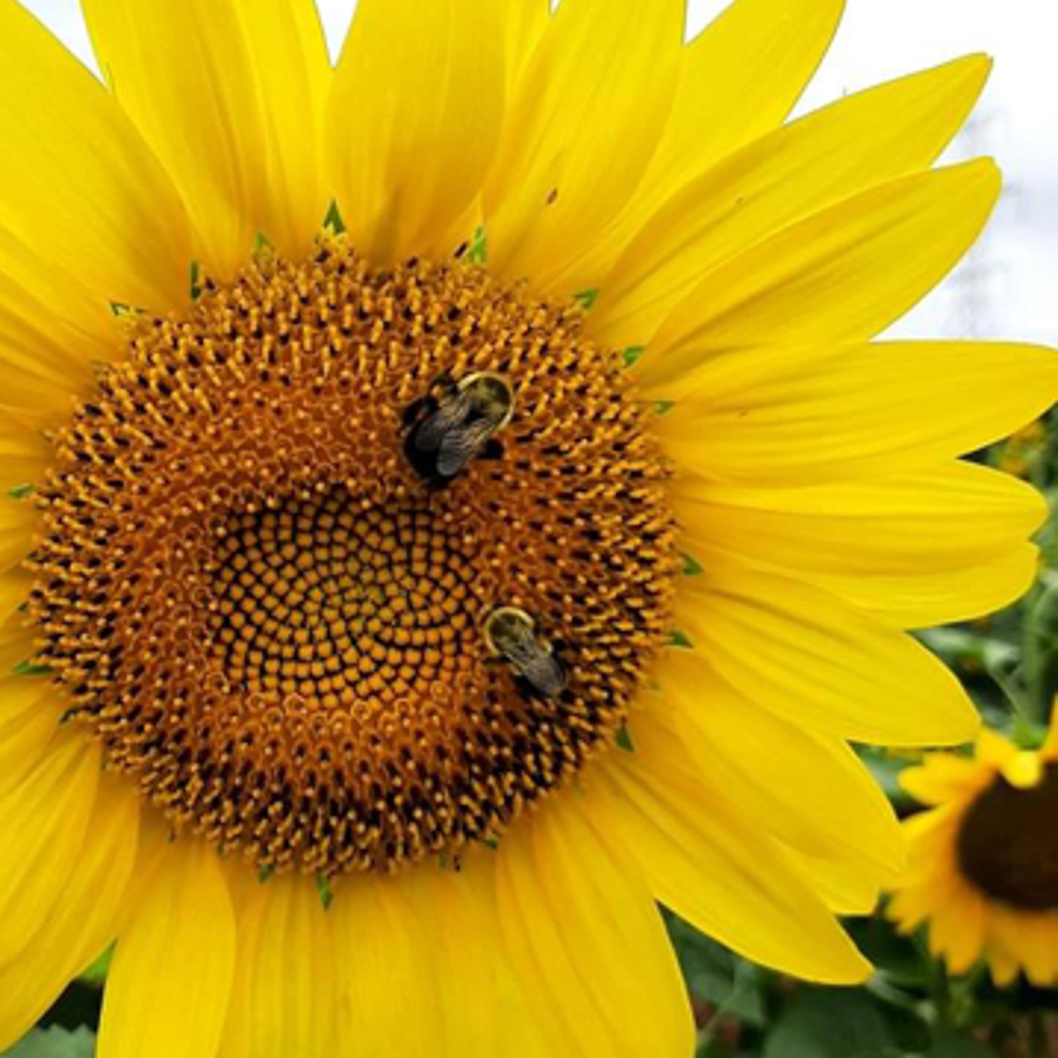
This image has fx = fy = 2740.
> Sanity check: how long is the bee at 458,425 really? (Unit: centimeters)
1.6 cm
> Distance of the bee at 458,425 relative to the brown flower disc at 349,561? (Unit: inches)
1.3 in
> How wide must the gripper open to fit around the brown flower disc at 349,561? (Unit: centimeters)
8.6 cm
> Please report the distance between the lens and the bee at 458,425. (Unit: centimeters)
34.6 cm
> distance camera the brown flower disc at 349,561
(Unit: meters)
0.370 m
